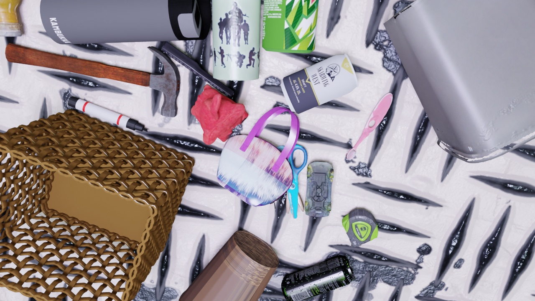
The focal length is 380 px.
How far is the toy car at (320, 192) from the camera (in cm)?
69.3
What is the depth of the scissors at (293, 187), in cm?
68.8
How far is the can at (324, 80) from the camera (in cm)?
62.2
